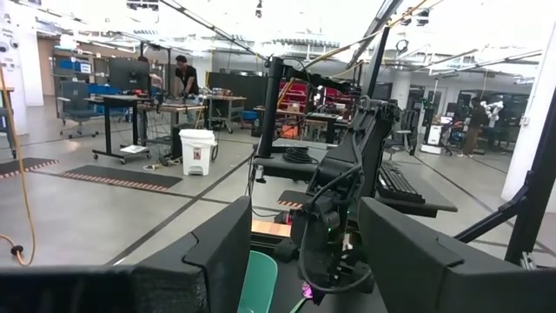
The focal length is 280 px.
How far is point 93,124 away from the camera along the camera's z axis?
5525 mm

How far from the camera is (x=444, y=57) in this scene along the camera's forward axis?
5092mm

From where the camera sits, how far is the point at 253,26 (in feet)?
17.186

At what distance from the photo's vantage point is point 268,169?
3.713ft

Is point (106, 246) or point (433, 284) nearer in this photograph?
point (433, 284)

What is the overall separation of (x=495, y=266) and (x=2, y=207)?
353.3 centimetres

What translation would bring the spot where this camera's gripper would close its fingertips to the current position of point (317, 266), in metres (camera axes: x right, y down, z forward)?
(0.048, 0.150, 0.333)

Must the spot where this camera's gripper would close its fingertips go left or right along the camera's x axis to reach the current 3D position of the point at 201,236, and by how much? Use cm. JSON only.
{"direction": "left", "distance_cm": 3.0}

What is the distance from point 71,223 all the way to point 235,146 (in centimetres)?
333.8

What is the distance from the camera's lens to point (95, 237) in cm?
221.1

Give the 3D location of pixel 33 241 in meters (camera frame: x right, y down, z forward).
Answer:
(-1.769, 0.588, 1.993)

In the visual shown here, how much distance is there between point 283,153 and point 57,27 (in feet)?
19.935

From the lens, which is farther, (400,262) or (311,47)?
(311,47)

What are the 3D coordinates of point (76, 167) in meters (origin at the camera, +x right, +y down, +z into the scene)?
(-2.657, 0.108, 3.621)

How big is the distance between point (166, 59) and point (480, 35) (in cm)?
565.0

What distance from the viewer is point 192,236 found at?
0.232 feet

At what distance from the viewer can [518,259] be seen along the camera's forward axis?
653 mm

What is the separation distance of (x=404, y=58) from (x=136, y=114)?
477.8 centimetres

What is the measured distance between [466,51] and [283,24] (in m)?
3.252

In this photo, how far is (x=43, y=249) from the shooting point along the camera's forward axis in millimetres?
2005

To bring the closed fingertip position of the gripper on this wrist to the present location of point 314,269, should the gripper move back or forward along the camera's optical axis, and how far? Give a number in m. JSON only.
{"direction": "forward", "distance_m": 0.332}

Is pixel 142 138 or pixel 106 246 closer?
pixel 106 246

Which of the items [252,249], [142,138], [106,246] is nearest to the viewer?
[252,249]

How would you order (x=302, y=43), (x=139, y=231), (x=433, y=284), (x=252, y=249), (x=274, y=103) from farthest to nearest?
(x=302, y=43), (x=139, y=231), (x=274, y=103), (x=252, y=249), (x=433, y=284)

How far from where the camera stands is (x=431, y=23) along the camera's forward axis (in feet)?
15.848

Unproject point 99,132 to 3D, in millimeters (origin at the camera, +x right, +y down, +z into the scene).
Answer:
(-3430, -502, 5288)

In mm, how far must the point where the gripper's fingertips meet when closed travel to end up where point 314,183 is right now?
384
